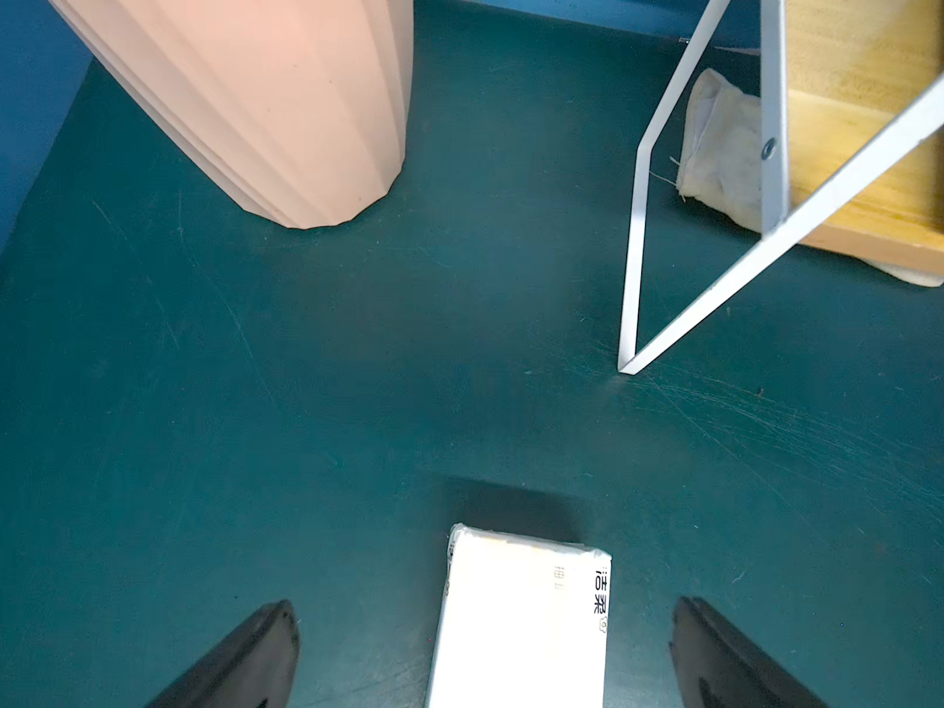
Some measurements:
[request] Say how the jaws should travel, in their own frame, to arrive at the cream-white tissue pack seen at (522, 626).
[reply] 20 mm to the right; 115 mm down; 65 mm forward
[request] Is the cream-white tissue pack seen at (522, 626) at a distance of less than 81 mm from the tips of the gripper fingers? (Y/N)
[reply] N
